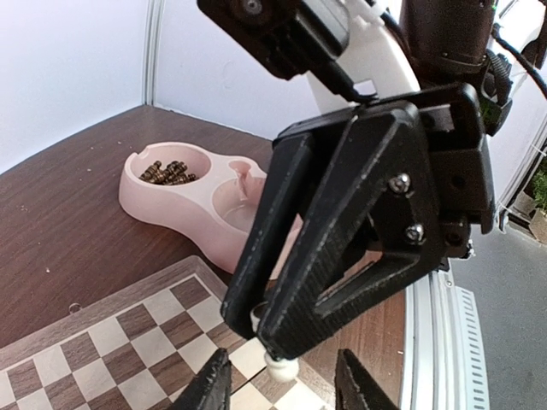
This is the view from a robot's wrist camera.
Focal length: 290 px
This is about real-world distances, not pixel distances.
Find the distance between the point at (x=180, y=159) and the point at (x=308, y=290). Roughly is fine.
Answer:
Approximately 42 cm
Say how much deeper the point at (x=58, y=106) sits than the point at (x=450, y=352). Roughly is fine.
Answer:
Approximately 18 cm
what depth is the point at (x=180, y=159) at
Roughly is fine.
Answer:
Approximately 45 cm
How far does the point at (x=273, y=10) lie from the point of view of this shot? Roughly is fine.
Answer:
Approximately 8 cm
How far is it from the point at (x=450, y=352) over to the point at (x=134, y=128)? Roughly is fine.
Answer:
Approximately 71 cm
camera to the point at (x=134, y=128) distance pls
Roughly is fine.
Answer:
Approximately 57 cm
